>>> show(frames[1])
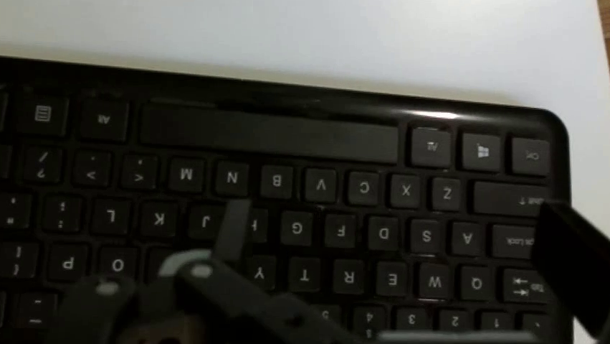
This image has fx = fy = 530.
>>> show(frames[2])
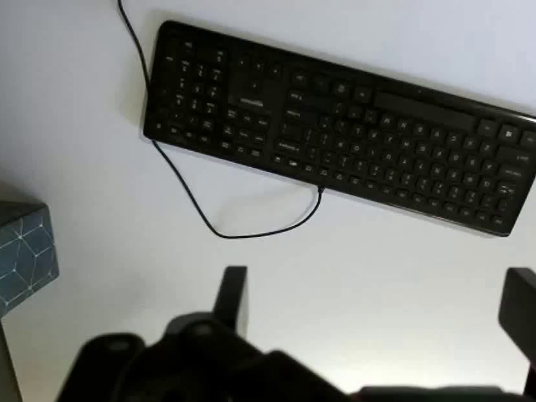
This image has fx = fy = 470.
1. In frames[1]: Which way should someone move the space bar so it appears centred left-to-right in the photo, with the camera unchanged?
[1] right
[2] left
1
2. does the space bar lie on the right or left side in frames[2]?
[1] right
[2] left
1
